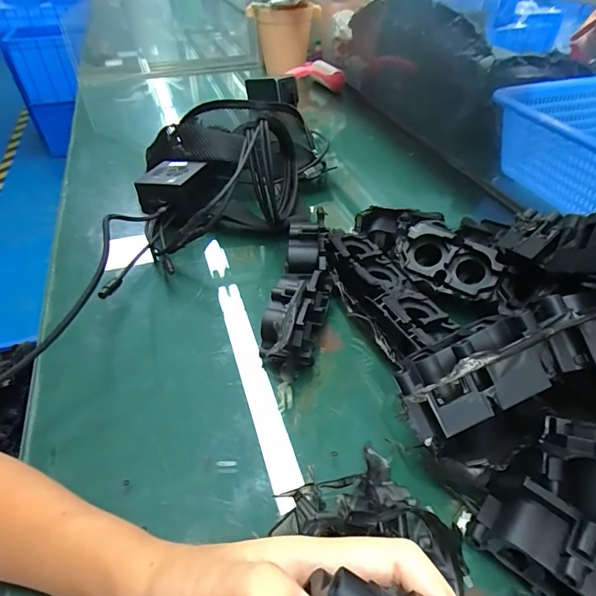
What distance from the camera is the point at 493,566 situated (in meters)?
0.27

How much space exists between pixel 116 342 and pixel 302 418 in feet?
0.64

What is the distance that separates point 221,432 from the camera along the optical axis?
0.34 metres

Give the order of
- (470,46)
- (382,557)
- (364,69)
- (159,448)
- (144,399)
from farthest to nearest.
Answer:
(364,69)
(470,46)
(144,399)
(159,448)
(382,557)

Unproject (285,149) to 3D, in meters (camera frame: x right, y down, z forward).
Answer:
(-0.017, -0.204, 0.571)

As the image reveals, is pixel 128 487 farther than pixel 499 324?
Yes

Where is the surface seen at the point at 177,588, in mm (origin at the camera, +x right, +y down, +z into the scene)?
(-46, 111, 158)

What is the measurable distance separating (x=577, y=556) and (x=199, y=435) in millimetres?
260

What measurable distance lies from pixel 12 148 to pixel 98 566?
2643 mm

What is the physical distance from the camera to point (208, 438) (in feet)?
1.10

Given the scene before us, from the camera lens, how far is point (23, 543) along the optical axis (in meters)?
0.23

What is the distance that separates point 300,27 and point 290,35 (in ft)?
0.10

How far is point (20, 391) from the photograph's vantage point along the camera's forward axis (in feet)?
2.60

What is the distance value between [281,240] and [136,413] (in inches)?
11.14

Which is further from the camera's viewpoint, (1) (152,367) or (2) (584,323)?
(1) (152,367)

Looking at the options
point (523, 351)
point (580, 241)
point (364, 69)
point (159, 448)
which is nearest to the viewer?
point (523, 351)

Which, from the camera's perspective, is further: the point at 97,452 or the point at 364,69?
the point at 364,69

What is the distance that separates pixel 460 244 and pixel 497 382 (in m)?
0.20

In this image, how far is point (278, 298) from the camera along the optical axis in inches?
15.42

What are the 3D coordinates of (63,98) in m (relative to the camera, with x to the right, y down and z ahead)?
(-1.107, -0.939, 1.953)

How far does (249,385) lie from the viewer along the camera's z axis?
1.70 meters

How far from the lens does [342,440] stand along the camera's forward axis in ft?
1.33

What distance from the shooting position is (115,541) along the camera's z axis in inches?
7.94
